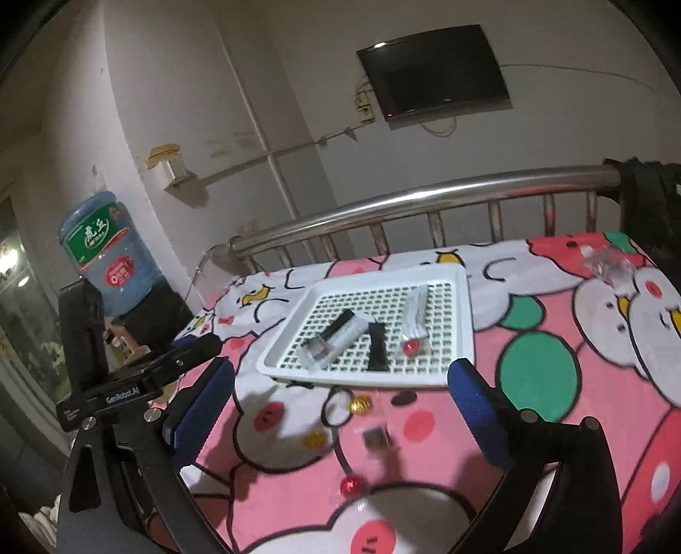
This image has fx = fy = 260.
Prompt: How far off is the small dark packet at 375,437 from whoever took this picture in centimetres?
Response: Roughly 24.8 centimeters from the viewpoint.

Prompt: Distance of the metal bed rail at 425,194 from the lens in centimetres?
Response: The metal bed rail at 425,194 sits about 51.2 centimeters away.

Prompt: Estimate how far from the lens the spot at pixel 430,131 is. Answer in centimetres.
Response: The depth is 124.6 centimeters.

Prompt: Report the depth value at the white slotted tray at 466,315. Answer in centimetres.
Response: Roughly 32.1 centimeters from the viewpoint.

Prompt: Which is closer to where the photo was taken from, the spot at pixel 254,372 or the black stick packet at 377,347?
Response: The black stick packet at 377,347 is nearer.

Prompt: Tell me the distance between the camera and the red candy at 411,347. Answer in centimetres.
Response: 32.1 centimeters or so.

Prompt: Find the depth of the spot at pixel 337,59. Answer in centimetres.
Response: Around 111.8 centimeters.

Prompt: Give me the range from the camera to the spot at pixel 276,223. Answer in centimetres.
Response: About 113.1 centimeters.

